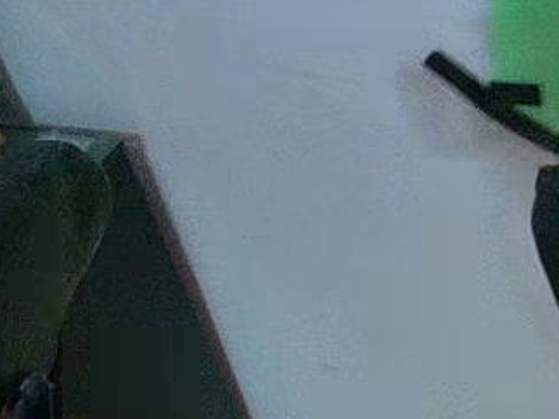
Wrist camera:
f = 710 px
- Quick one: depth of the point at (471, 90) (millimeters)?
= 459
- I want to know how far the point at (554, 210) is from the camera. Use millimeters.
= 96
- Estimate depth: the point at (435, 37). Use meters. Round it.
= 0.45
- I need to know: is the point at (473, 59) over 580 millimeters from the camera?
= no
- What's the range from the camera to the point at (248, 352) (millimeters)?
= 873
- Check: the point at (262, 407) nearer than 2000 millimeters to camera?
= yes
